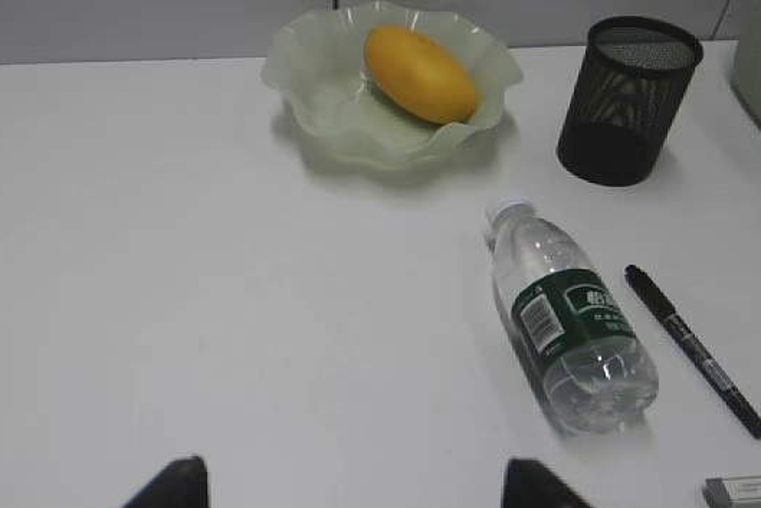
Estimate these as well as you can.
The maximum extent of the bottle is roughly 6 inches.
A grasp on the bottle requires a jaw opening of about 3 inches.
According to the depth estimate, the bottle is 16 inches from the camera.
